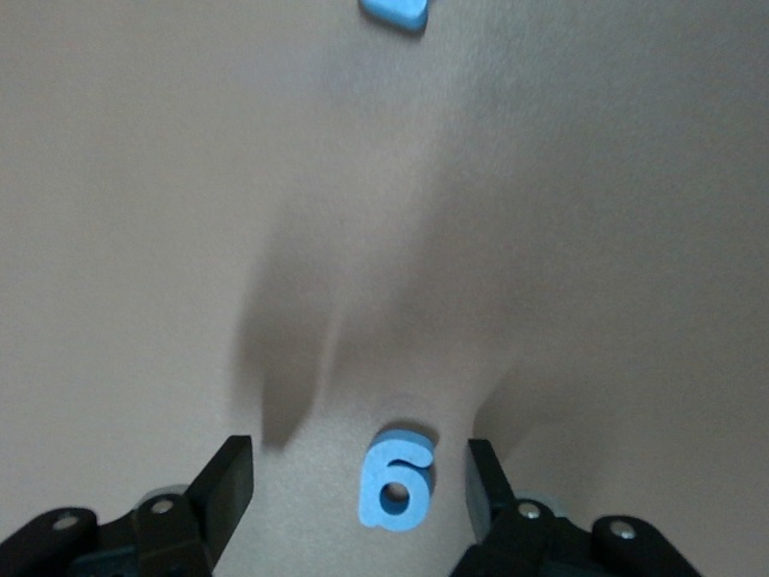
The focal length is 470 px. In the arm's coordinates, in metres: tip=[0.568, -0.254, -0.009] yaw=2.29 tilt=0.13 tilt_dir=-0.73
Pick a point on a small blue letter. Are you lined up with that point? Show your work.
Small blue letter: at (399, 457)
Spot straight below the gripper: (359, 469)
Gap right in the image ~ 0.016 m
Gap up in the image ~ 0.009 m
Image right, in the arm's axes = (cos(yaw), sin(yaw)) = (cos(2.29), sin(2.29)) = (-0.659, 0.752)
Image up, in the arm's axes = (-sin(yaw), cos(yaw)) = (-0.752, -0.659)
Move = gap right * image right + gap up * image up = 0.016 * (-0.659, 0.752) + 0.009 * (-0.752, -0.659) = (-0.017, 0.006) m
Target = tip + move = (0.568, -0.254) + (-0.017, 0.006) = (0.551, -0.248) m
Length of the move = sqrt((-0.017)**2 + 0.006**2) = 0.018 m
Lined up (within 0.02 m)? 0.018 < 0.02, so yes
